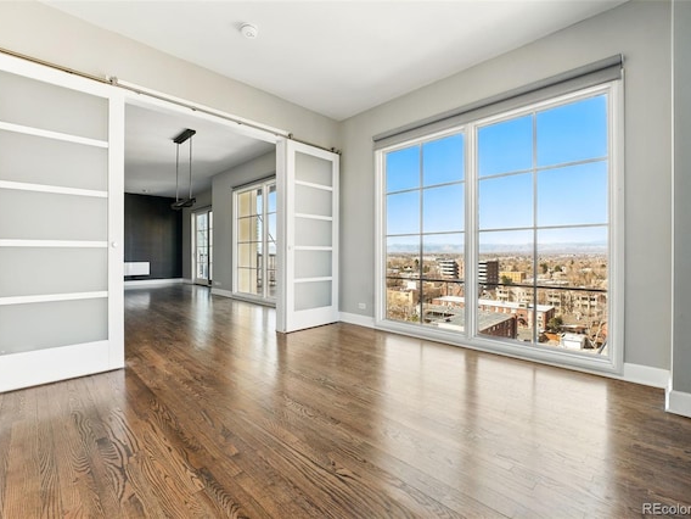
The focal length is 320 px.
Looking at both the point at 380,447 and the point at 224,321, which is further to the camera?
the point at 224,321

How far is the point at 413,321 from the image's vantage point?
4038mm

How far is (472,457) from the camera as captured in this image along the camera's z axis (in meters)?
1.57

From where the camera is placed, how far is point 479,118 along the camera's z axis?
133 inches

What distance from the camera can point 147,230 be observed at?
10282 millimetres

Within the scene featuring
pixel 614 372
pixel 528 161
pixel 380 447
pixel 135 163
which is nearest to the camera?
pixel 380 447

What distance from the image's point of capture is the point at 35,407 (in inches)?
77.3

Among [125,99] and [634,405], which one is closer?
[634,405]

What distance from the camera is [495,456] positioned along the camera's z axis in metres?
1.58

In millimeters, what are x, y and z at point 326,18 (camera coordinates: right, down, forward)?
(-163, -1994, 2681)

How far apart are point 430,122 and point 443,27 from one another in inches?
39.5

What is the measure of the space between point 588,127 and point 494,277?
59.0 inches

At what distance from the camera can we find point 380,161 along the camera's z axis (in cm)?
431

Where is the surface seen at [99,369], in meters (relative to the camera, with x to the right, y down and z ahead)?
(-2.00, 0.89, 2.54)

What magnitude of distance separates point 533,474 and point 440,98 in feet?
11.6

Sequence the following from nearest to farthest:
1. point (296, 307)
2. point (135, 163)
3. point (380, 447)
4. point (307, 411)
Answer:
point (380, 447)
point (307, 411)
point (296, 307)
point (135, 163)

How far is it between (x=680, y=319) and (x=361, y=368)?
2.13m

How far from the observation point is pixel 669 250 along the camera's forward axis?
2.44 m

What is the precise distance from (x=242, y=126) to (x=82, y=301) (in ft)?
7.70

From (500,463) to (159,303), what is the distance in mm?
6464

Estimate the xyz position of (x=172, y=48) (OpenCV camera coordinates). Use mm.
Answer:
(-1622, -1967, 2948)

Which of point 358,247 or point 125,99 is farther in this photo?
point 358,247

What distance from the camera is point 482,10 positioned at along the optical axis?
2624 mm
